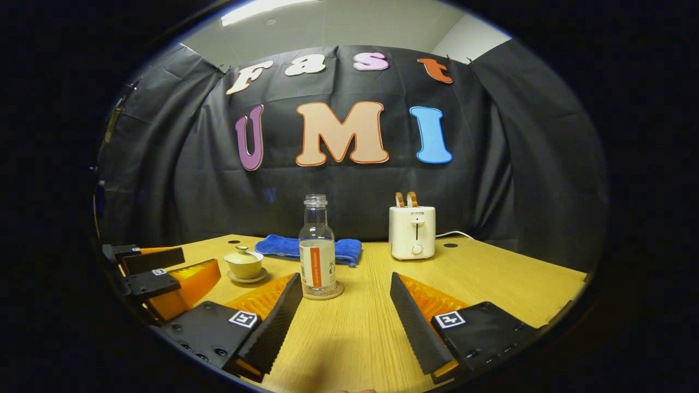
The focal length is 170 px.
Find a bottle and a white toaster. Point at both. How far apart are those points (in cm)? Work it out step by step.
Bottle: at (317, 248), depth ≈ 27.9 cm
White toaster: at (413, 232), depth ≈ 47.8 cm
Difference across the image ≈ 23.7 cm
Depth difference = 47.8 − 27.9 = 19.9 cm
Straight-line distance = √(difference across the image² + depth difference²) = √(23.7² + 19.9²) = 30.9 cm
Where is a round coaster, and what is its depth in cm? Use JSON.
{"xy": [338, 291], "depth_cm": 30.3}
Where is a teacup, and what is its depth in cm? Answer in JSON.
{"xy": [244, 263], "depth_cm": 28.8}
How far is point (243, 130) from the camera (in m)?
0.71
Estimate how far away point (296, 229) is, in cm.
74.0
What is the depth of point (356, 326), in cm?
19.5
